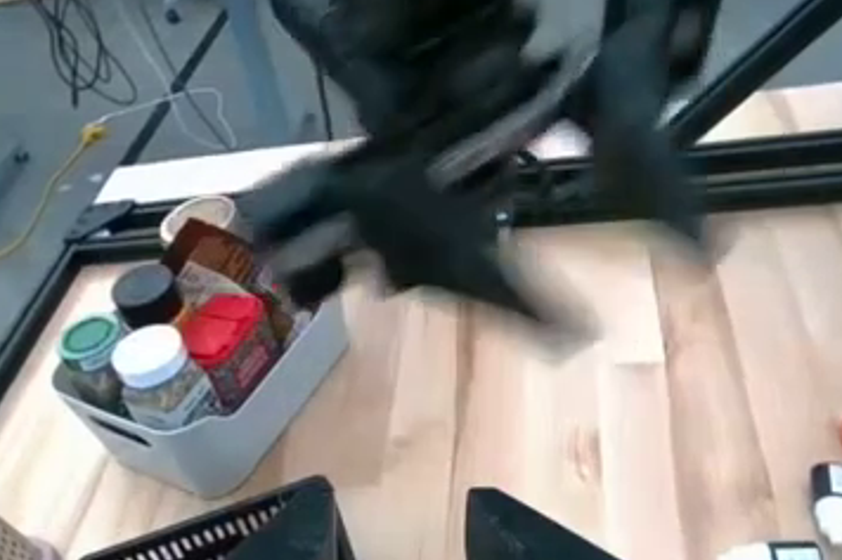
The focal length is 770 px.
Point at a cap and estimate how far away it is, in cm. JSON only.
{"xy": [147, 294], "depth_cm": 51.0}
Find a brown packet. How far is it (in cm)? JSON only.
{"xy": [211, 258], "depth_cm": 54.5}
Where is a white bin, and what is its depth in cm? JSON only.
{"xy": [199, 457], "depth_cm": 49.3}
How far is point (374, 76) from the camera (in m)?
0.254
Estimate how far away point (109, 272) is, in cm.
75.0
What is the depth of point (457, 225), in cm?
24.0
